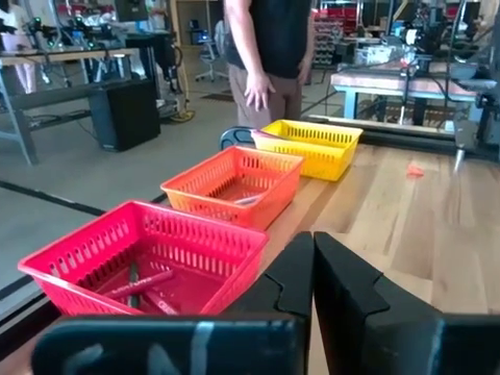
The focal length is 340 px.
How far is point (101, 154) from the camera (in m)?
3.106
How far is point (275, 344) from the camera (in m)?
0.035
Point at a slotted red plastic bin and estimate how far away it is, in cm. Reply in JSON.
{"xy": [153, 238], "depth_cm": 33.1}
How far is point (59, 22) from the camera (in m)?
3.372
